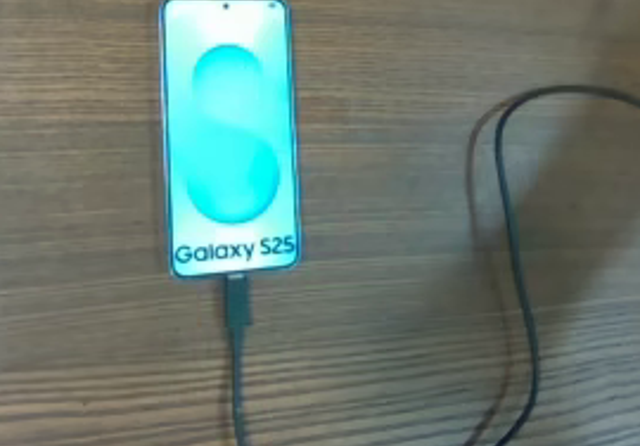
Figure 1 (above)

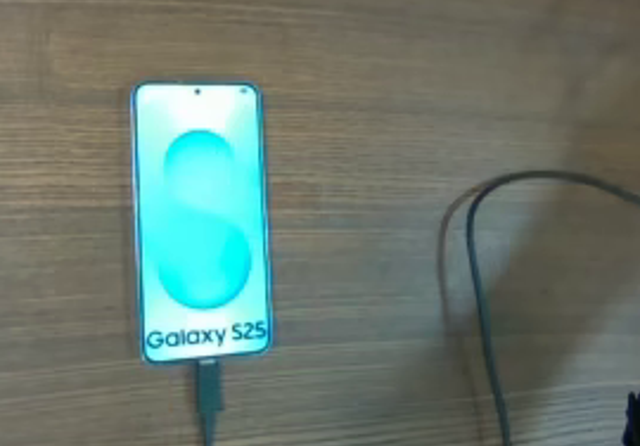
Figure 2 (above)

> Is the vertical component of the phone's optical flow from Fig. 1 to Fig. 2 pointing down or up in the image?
down
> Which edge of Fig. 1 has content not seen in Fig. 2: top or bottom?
bottom
